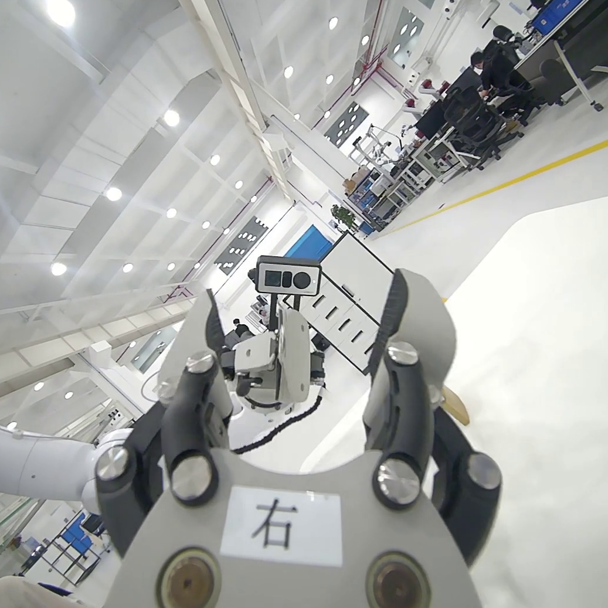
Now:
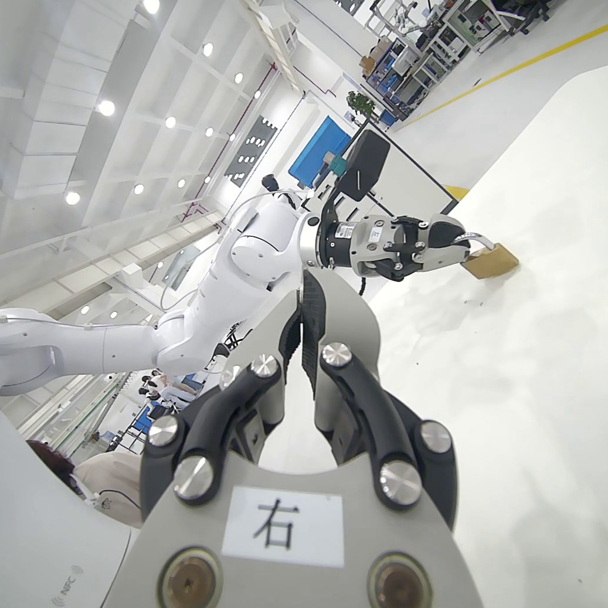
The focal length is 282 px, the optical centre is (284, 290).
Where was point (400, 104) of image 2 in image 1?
[377, 218]
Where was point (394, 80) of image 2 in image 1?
[372, 199]
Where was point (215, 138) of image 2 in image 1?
[210, 230]
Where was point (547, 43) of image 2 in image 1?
[500, 177]
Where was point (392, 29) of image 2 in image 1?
[370, 160]
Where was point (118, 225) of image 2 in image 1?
[99, 299]
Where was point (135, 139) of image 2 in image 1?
[135, 223]
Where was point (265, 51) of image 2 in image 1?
[264, 166]
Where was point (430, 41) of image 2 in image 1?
[401, 171]
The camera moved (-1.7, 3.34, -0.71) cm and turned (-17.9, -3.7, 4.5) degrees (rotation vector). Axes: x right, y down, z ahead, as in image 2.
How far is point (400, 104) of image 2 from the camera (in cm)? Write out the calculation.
Match in image 1: (377, 218)
Lens distortion: too large to triangulate
Depth ≈ 502.3 cm
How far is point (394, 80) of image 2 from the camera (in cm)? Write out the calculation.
Match in image 1: (372, 199)
Lens distortion: too large to triangulate
Depth ≈ 486.2 cm
